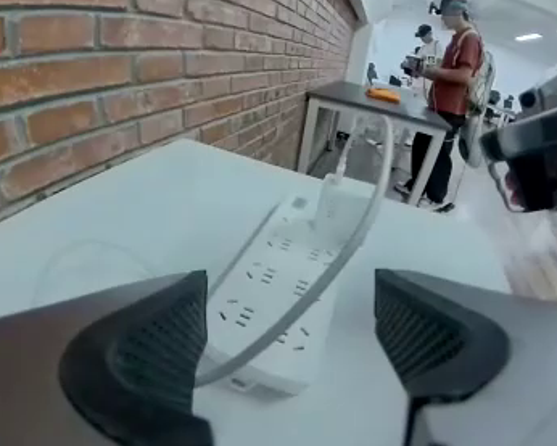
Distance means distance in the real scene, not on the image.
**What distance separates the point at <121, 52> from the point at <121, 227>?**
Somewhere around 26.7 centimetres.

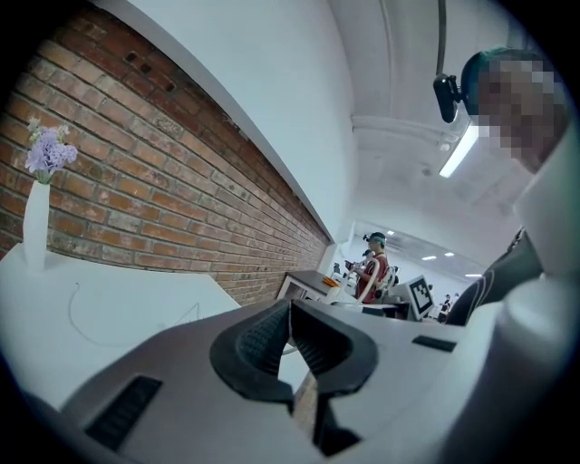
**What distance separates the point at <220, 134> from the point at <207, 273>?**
Somewhere around 66.4 centimetres.

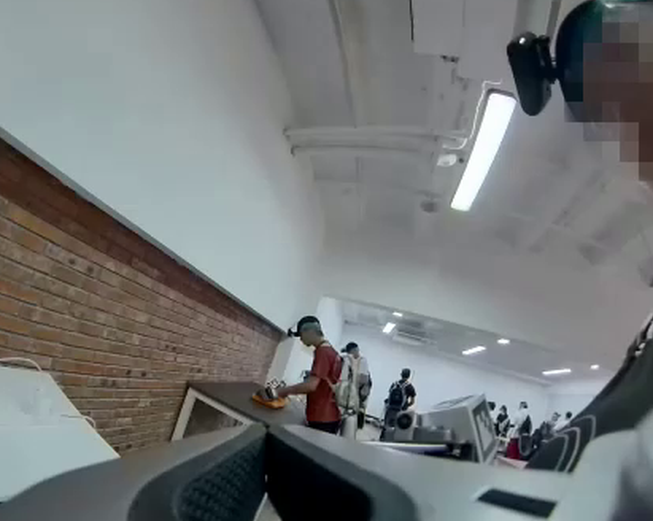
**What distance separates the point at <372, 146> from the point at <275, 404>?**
Somewhere around 213.8 centimetres.

